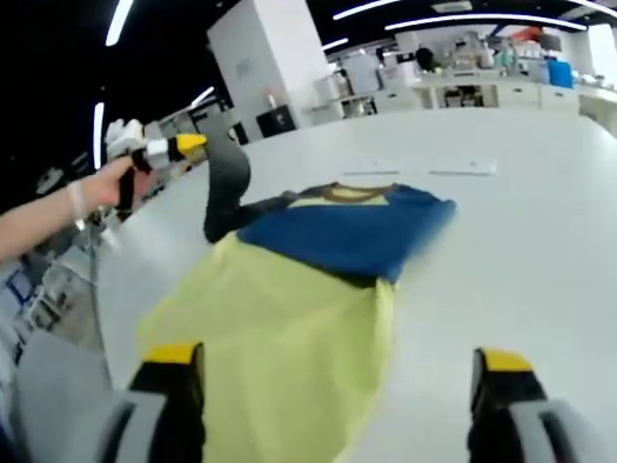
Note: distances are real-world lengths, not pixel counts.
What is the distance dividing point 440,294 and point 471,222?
4.47 inches

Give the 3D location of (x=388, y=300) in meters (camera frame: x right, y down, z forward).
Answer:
(0.068, 0.059, 0.198)

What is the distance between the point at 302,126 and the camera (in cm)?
271.6

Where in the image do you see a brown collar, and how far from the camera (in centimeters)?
[353, 192], 39.2 centimeters

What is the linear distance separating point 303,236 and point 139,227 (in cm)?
94.9

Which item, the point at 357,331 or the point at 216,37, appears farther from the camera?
the point at 216,37

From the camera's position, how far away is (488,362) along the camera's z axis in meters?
0.07

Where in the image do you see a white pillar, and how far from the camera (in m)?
(259, 60), 2.416 m

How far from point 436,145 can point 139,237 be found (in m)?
0.97

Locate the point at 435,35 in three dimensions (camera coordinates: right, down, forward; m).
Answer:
(2.795, -4.634, 3.835)

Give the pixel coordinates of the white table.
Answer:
(558,248)

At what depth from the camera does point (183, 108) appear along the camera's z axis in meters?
4.69

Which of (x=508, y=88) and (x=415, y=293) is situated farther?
(x=508, y=88)

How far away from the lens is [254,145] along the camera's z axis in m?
1.30

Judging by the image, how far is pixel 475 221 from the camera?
0.24m

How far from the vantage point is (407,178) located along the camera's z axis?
0.38 meters

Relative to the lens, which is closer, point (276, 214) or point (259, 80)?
point (276, 214)

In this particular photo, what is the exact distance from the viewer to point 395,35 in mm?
4298

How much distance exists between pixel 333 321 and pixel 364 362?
0.05 m

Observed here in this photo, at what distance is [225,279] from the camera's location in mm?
324
